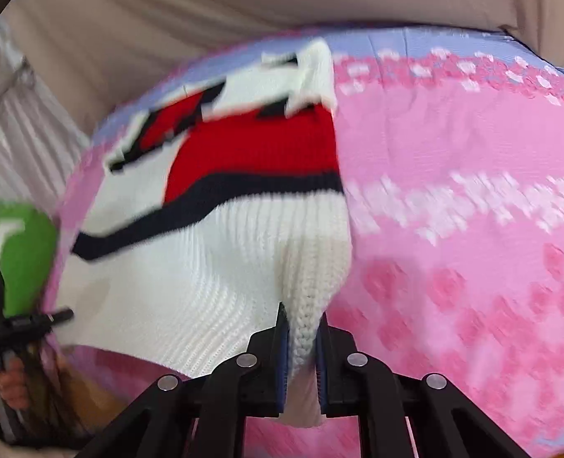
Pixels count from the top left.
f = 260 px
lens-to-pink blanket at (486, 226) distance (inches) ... 7.3
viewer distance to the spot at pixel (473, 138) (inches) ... 9.3
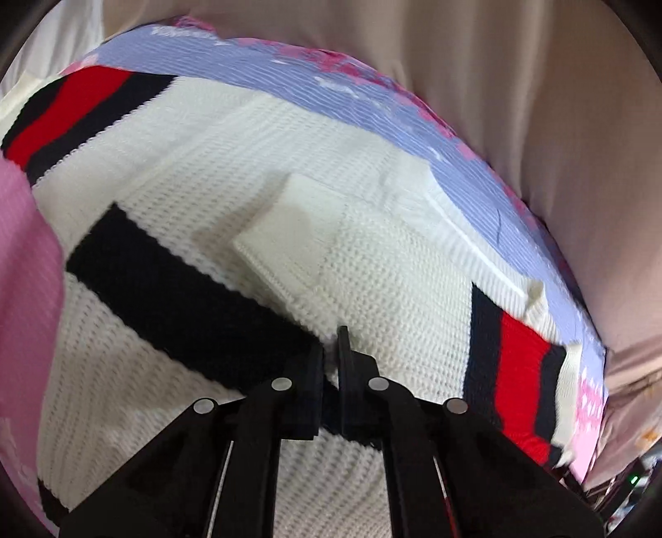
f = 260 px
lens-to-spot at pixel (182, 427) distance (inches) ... 2.2
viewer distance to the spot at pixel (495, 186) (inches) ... 12.8
